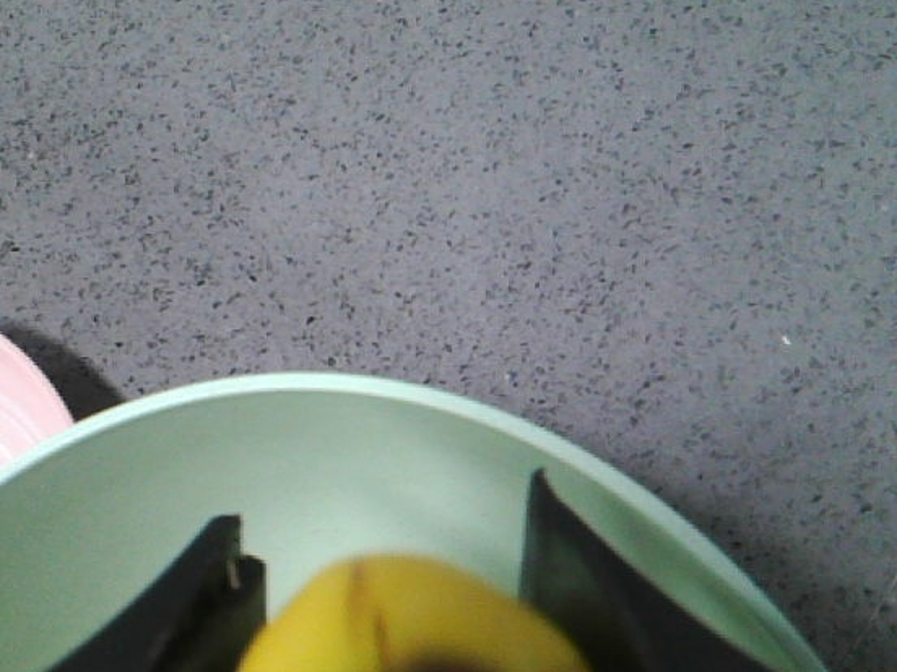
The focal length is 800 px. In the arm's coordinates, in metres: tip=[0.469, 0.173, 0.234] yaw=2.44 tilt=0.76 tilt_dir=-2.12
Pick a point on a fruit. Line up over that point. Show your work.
Fruit: pixel (410, 663)
Where the gripper would land: (392, 569)
Offset right in the image ≈ 0.007 m
Offset up in the image ≈ -0.014 m
Image right, in the arm's axes = (cos(yaw), sin(yaw)) = (cos(2.44), sin(2.44)) = (-0.764, 0.645)
Image up, in the arm's axes = (-sin(yaw), cos(yaw)) = (-0.645, -0.764)
Move = offset right × image right + offset up × image up = 0.007 × (-0.764, 0.645) + (-0.014) × (-0.645, -0.764) = (0.004, 0.015) m
Goal = tip + move = (0.469, 0.173) + (0.004, 0.015) = (0.473, 0.188) m
Distance to move = √(0.004² + 0.015²) = 0.016 m
Already lined up (within 0.02 m)? 0.016 < 0.02, so yes
